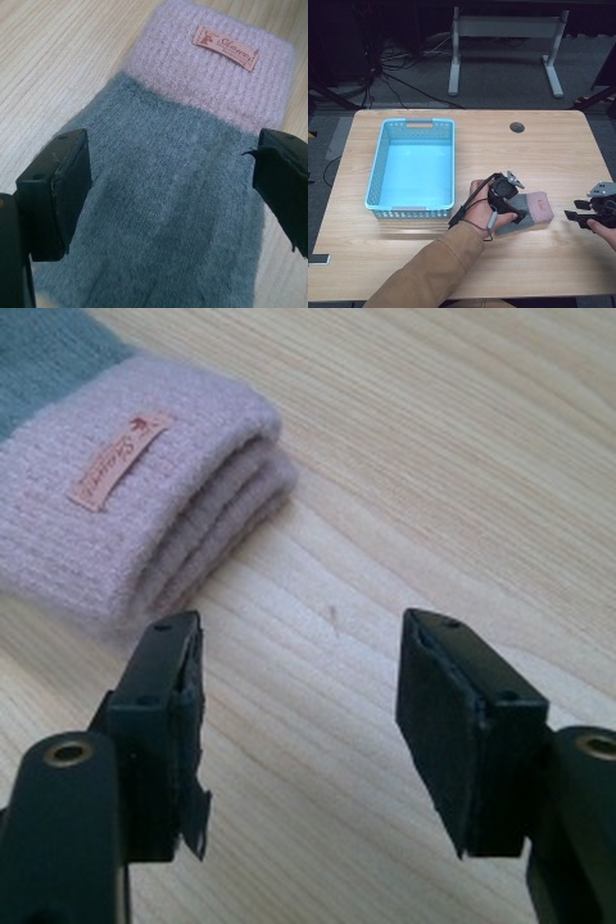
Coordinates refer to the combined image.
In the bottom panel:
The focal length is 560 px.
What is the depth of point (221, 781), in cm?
14.4
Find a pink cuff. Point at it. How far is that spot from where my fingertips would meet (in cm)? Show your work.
Where the fingertips would meet: pixel (299, 648), depth ≈ 11.2 cm
Pink cuff: pixel (101, 489), depth ≈ 13.3 cm
Forward = object depth − fingertip depth = 13.3 − 11.2 = 2.1 cm
Right of the fingertips ≈ -4.6 cm
Down from the fingertips ≈ -3.7 cm
Distance = √(forward² + right² + down²) = √(2.1² + (-4.6)² + (-3.7)²) = 6.3 cm
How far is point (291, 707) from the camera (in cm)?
15.2
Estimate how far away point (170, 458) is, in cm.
13.4
